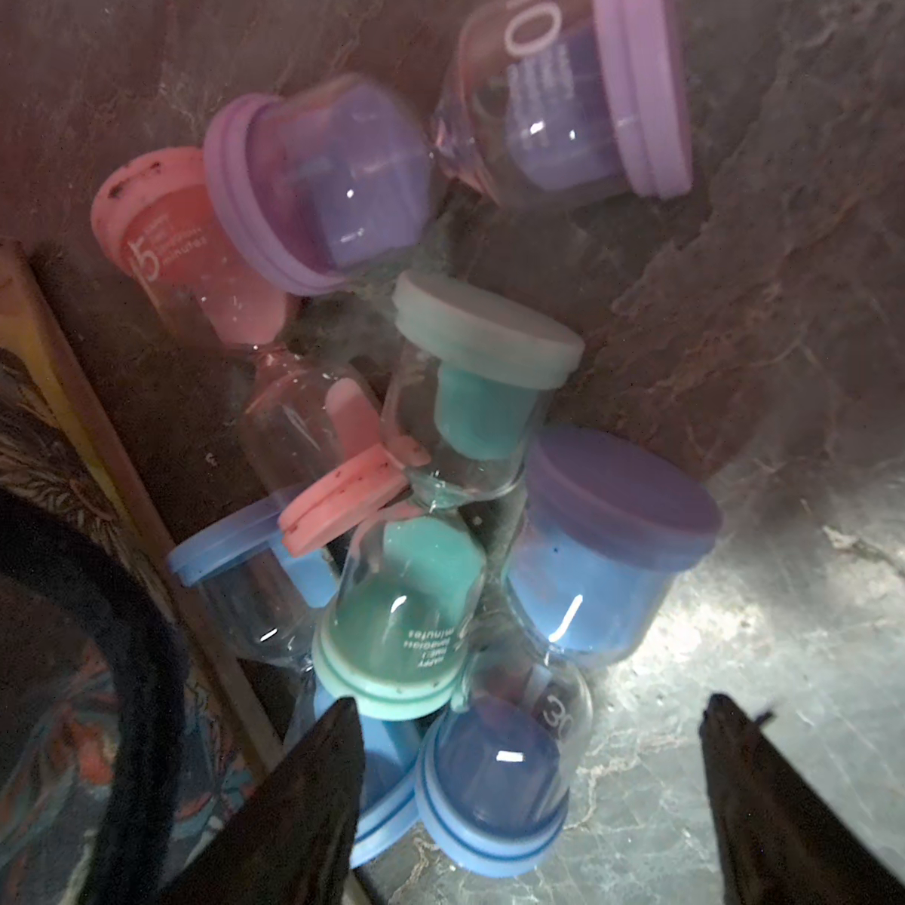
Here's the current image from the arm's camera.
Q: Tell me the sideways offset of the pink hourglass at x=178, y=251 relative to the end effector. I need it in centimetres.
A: 9.0 cm to the left to line up with the pink hourglass at x=178, y=251.
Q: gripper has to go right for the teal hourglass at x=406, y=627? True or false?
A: False.
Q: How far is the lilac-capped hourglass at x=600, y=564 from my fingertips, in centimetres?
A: About 3.2 cm.
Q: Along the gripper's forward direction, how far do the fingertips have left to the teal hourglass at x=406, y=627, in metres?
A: About 0.035 m, forward only.
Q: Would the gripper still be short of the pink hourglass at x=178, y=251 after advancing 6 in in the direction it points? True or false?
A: False.
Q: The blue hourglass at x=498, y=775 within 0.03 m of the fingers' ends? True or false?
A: False.
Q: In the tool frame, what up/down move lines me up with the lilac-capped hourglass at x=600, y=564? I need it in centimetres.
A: For the arm to point straight at the lilac-capped hourglass at x=600, y=564, its up/down shift in the end effector's frame is 2.4 cm up.
